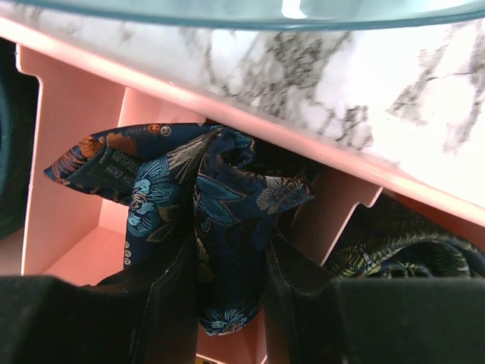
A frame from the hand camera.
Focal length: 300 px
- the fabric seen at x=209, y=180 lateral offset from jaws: left by 0.4 centimetres
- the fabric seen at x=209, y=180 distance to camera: 8.7 centimetres
